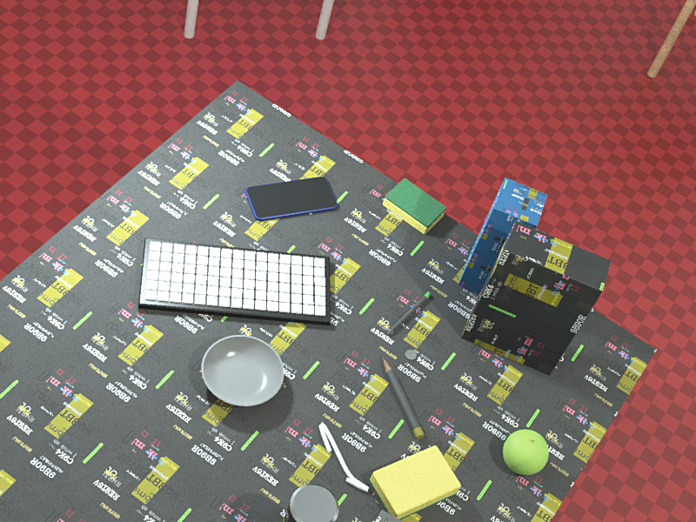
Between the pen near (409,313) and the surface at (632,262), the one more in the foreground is the pen near (409,313).
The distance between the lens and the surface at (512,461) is 1.80 m.
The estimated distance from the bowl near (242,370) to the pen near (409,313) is 0.30 m.
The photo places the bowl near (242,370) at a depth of 1.84 m.
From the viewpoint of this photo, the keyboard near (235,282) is 1.92 m away.
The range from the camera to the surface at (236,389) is 1.82 m.
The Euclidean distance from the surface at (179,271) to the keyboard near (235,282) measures 0.09 m.
